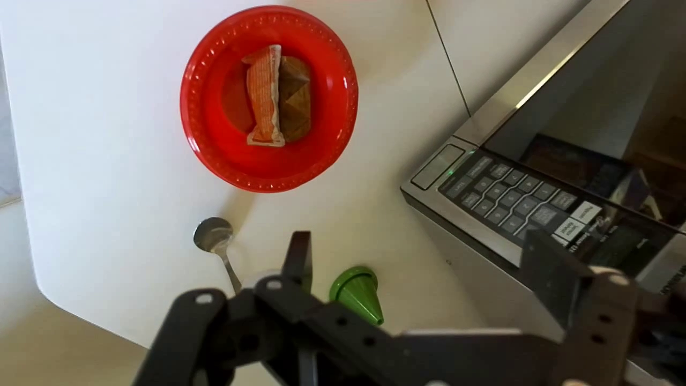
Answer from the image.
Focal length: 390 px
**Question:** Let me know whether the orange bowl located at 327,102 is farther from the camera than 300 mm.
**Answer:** yes

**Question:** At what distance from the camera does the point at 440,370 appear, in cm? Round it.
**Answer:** 8 cm

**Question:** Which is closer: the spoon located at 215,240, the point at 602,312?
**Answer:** the point at 602,312

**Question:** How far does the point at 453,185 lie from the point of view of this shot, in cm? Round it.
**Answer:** 41 cm

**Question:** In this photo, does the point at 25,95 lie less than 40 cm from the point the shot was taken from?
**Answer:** yes

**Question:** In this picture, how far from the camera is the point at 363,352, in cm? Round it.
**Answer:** 8 cm

